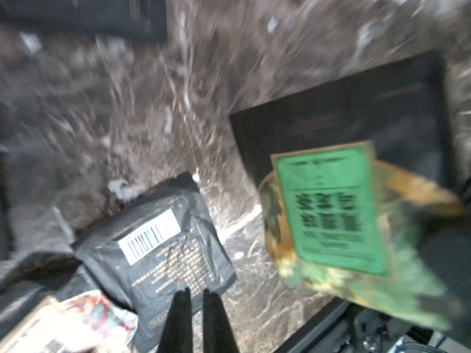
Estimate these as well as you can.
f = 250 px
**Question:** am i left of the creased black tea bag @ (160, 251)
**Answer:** nope

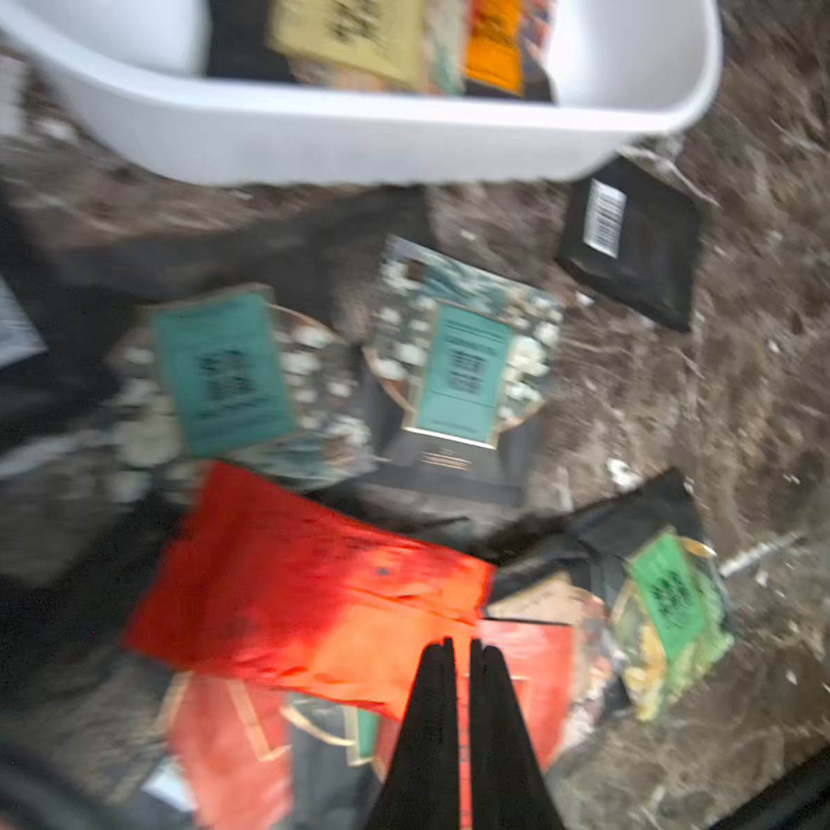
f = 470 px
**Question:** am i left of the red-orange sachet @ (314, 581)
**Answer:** nope

